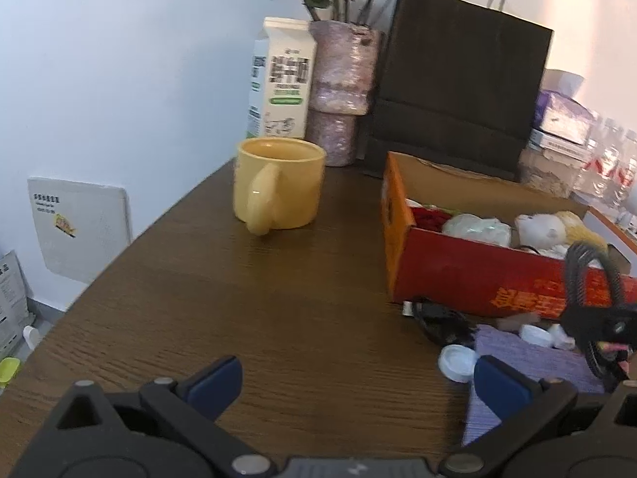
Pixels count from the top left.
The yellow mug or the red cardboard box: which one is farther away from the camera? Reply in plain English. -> My answer is the yellow mug.
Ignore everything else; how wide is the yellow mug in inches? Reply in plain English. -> My estimate is 3.6 inches.
